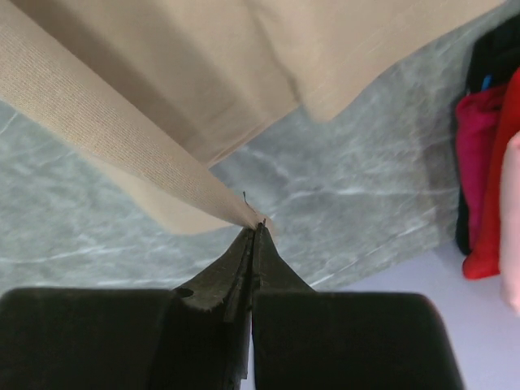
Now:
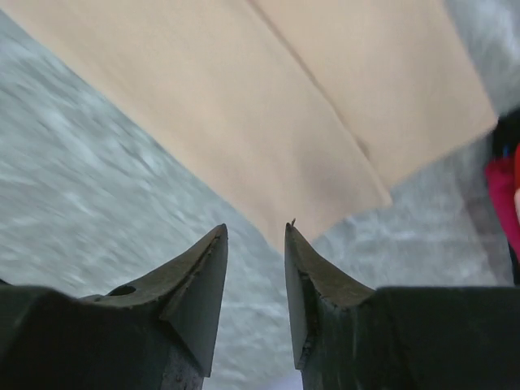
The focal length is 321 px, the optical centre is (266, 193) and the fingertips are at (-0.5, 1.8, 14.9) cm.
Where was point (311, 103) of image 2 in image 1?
out of view
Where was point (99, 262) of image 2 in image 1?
out of view
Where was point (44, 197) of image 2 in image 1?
out of view
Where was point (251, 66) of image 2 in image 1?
out of view
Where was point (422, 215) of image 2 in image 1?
[372, 166]
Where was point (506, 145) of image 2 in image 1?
[488, 75]
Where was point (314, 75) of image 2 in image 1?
out of view
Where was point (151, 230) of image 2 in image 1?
out of view
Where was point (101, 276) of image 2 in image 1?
out of view
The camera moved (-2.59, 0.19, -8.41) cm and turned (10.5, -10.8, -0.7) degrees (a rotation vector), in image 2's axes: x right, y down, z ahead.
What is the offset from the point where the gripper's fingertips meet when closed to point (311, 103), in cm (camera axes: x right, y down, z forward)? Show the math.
Same point in image 1: out of view, so can't triangulate
Depth by eye: about 24.0 cm
Right of the camera = (x - centre x) * depth / focal length = (311 - 266) * 24.0 / 321 = 3.4 cm
Down from the camera = (y - centre y) * depth / focal length = (103 - 193) * 24.0 / 321 = -6.7 cm
Offset = (right, down, depth) - fingertips = (3.4, -6.7, 24.0) - (-0.5, 1.8, 14.9) = (3.9, -8.5, 9.1) cm
Between the fingers? no
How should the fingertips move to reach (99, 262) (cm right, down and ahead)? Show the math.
Same point in image 1: out of view, so can't triangulate
Depth by eye: about 30.9 cm
Right of the camera: about -16.2 cm
Down from the camera: about 6.8 cm
Offset = (right, down, depth) - fingertips = (-16.2, 6.8, 30.9) - (-0.5, 1.8, 14.9) = (-15.7, 5.0, 16.0) cm
Between the fingers? no
